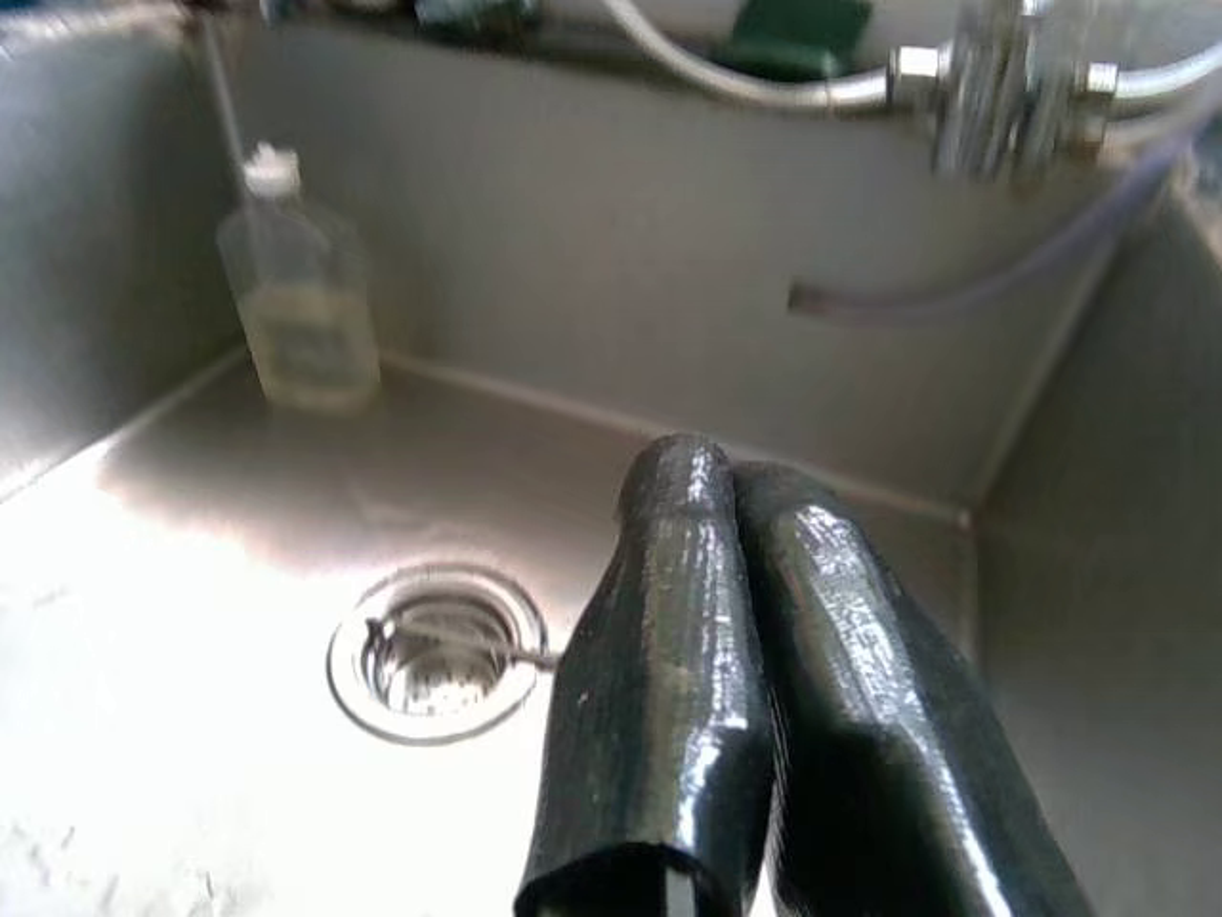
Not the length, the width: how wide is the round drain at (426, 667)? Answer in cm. My estimate is 10.7 centimetres.
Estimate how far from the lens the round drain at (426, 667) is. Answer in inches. That's 15.4 inches.
